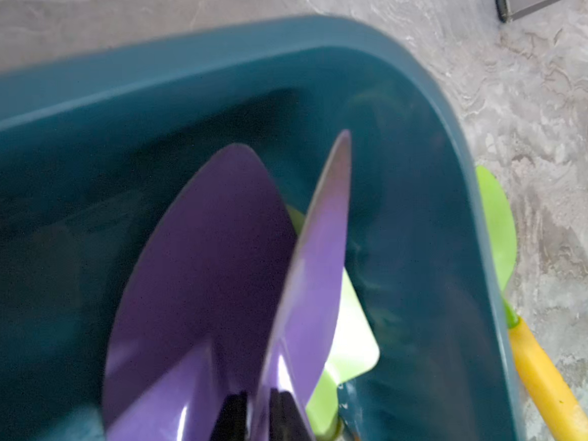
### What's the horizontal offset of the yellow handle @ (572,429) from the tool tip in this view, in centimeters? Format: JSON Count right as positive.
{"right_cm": 21.5}

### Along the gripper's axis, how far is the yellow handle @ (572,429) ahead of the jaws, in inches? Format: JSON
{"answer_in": 3.2}

